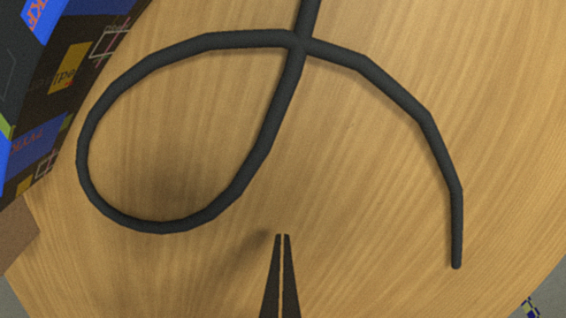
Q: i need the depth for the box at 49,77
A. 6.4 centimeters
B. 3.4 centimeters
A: A
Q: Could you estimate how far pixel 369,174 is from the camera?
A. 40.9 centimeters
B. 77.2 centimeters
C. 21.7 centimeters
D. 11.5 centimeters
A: D
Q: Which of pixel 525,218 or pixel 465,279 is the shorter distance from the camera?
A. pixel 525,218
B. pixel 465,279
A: A
